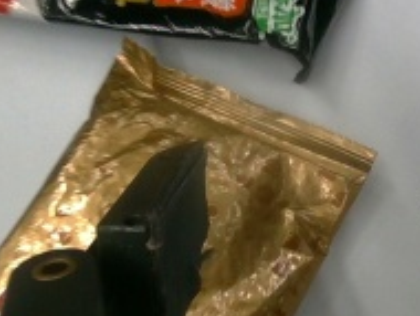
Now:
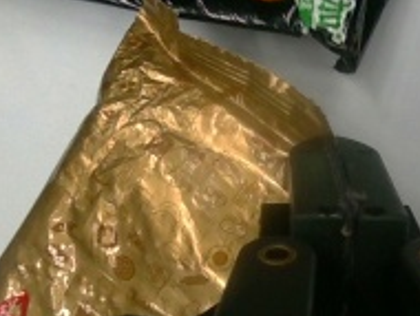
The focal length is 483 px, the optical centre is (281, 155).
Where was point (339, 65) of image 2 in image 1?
[297, 78]
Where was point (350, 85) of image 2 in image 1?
[309, 95]
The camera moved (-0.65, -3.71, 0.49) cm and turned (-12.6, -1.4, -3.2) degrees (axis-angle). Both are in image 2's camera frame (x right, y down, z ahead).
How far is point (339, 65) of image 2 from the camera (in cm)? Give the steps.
Match in image 1: (297, 78)
Lens distortion: small
With the camera's turn undone = (297, 78) rotated by (12.6, 1.4, 3.2) degrees = (318, -35)
Shift in y = -35 - 65 = -100 px
Pixels from centre = -35 - 155 = -190 px
Depth = (focal length * move down - pixels from centre * move ahead) / shift = (483 * (-3.71) - (-190) * 0.49) / (-100) = (-1791.93 - (-93.1)) / (-100) = -1698.83 / (-100) = 17.0 cm
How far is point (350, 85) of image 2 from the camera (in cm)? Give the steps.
Match in image 1: (309, 95)
Lens distortion: small
With the camera's turn undone = (309, 95) rotated by (12.6, 1.4, 3.2) degrees = (329, -16)
Shift in y = -16 - 85 = -101 px
Pixels from centre = -16 - 155 = -171 px
Depth = (focal length * move down - pixels from centre * move ahead) / shift = (483 * (-3.71) - (-171) * 0.49) / (-101) = (-1791.93 - (-83.79)) / (-101) = -1708.14 / (-101) = 16.9 cm
